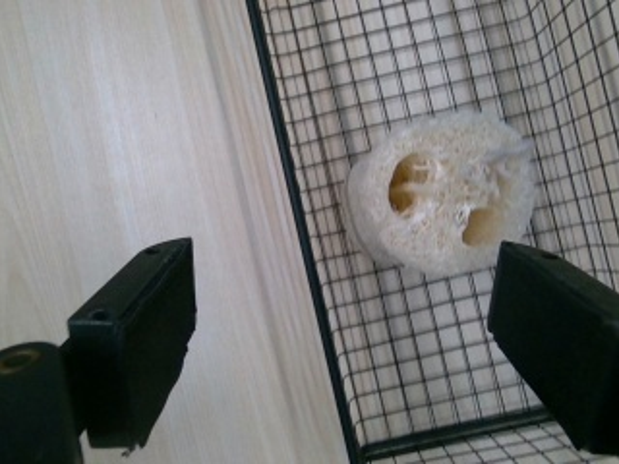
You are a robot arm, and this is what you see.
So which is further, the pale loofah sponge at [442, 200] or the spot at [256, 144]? I think the spot at [256, 144].
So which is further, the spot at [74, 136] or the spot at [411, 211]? I think the spot at [74, 136].
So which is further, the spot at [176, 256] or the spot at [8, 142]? I think the spot at [8, 142].
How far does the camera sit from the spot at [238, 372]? Roughly 23.5cm from the viewpoint.
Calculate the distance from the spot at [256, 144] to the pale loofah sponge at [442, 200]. Looks like 11.9cm.
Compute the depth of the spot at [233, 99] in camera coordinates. It's 23.8cm away.
